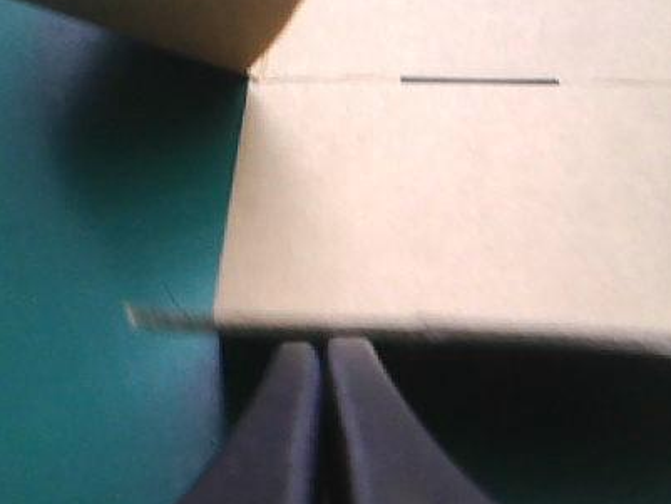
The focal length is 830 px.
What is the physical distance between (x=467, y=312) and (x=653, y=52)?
137 millimetres

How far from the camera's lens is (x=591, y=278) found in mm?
274

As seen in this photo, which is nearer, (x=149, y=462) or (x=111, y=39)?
(x=149, y=462)

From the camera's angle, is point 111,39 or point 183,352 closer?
point 183,352

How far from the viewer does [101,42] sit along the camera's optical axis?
336 millimetres

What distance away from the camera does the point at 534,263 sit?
27.8cm

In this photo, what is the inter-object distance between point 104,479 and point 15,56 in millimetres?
183

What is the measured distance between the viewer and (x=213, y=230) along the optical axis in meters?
0.288

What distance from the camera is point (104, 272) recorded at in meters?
0.280

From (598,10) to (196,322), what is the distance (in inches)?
8.15

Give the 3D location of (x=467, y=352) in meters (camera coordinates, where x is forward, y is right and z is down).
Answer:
(0.265, 0.041, 0.031)

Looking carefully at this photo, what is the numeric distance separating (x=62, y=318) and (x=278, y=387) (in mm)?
188

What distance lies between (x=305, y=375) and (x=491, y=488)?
0.503ft

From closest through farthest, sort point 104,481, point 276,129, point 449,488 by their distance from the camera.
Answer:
point 449,488
point 104,481
point 276,129

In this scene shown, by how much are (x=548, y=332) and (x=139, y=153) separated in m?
0.158

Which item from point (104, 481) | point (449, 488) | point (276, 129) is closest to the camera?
point (449, 488)

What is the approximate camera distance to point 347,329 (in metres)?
0.268

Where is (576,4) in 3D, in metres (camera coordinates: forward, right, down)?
(0.340, 0.100, -0.103)

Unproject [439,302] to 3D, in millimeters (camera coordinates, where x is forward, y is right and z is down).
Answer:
(276, 34, 16)

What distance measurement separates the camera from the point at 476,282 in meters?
0.278

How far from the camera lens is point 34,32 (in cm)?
34.0

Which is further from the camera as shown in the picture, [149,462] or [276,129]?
[276,129]

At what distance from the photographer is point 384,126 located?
30.9cm
